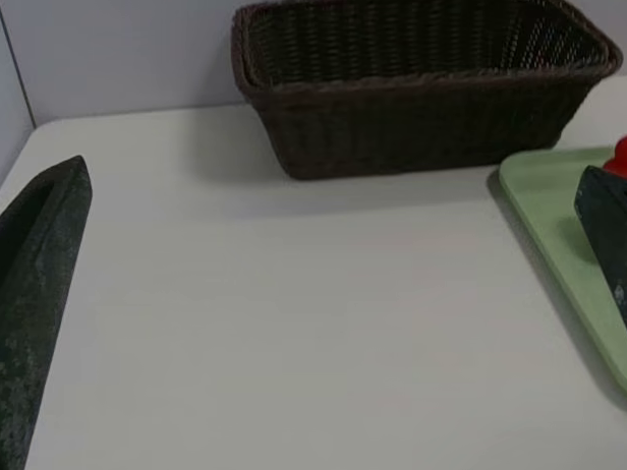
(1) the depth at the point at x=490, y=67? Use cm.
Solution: 65.8
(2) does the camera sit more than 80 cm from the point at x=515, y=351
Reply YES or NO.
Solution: NO
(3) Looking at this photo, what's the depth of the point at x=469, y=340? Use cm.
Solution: 40.6
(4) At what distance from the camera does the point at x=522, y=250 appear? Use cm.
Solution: 47.1
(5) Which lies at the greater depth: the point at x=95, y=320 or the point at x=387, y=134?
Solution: point at x=387, y=134
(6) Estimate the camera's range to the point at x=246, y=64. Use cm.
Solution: 51.0
